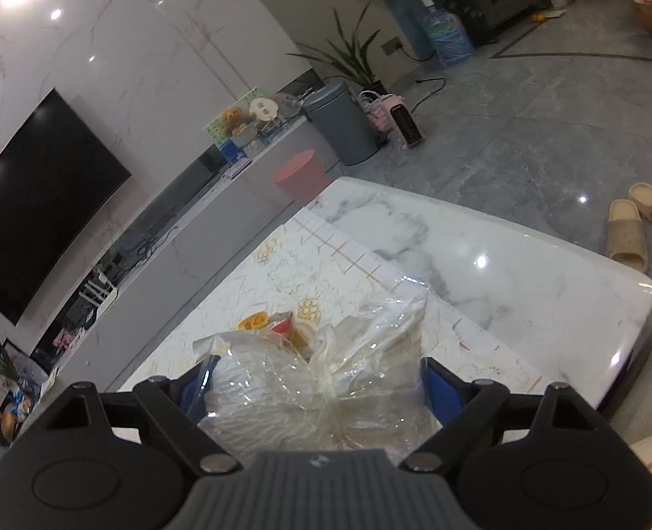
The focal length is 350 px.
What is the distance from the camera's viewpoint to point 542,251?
0.294 m

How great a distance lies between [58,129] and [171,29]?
0.785m

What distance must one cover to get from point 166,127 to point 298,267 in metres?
1.563

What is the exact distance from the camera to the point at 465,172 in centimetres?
114.1

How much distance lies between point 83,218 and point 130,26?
1.070 metres

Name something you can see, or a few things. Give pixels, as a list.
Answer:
- cellophane-wrapped flower [318,384]

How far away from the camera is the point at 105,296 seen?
5.598 ft

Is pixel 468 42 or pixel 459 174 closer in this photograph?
pixel 459 174

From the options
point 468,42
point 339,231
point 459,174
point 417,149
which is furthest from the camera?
point 468,42

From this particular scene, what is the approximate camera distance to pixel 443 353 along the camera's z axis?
286mm

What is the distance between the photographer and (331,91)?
149.0 cm

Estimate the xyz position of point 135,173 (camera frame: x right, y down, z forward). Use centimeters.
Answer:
(-101.7, -50.1, 164.4)

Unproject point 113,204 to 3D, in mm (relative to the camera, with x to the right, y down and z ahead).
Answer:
(-1150, -343, 1642)

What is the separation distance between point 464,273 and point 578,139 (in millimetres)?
1001

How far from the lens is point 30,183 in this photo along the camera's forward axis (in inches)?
51.18

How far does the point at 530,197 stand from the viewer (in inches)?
34.58

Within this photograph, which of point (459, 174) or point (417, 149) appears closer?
point (459, 174)

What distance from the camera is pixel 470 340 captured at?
0.280 meters
